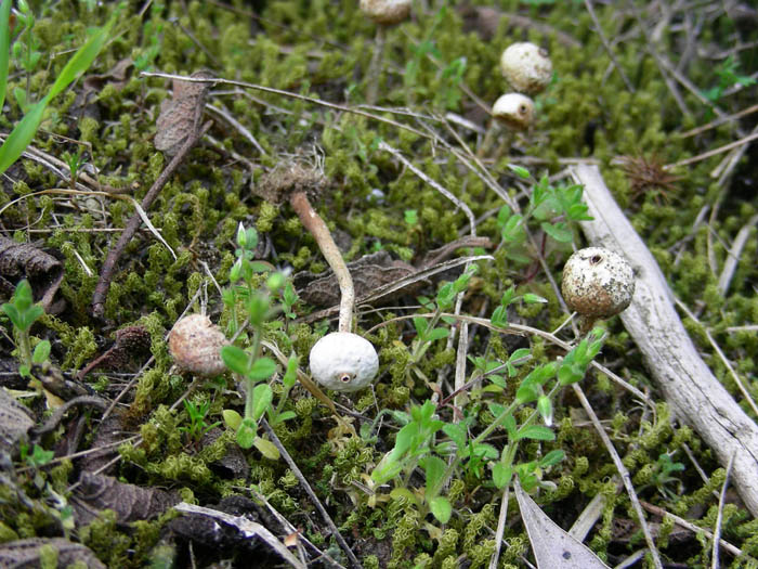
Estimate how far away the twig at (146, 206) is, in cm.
25.6
